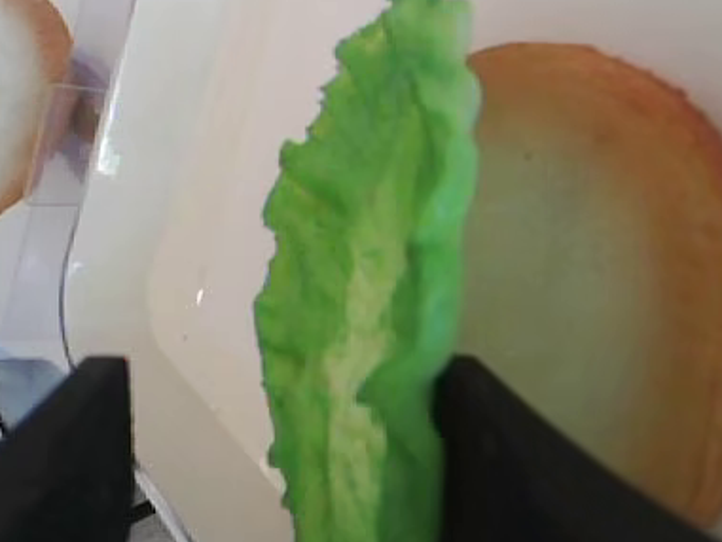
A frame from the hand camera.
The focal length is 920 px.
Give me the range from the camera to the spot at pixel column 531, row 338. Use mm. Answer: 162 mm.
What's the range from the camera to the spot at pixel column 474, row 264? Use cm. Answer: About 17.1 cm from the camera.
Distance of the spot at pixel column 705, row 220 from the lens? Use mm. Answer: Its depth is about 141 mm.
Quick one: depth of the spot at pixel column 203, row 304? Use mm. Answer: Somewhere near 264 mm.
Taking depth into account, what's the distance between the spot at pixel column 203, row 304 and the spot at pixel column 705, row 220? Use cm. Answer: My estimate is 15.7 cm.
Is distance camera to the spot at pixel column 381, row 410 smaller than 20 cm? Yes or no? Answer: Yes.
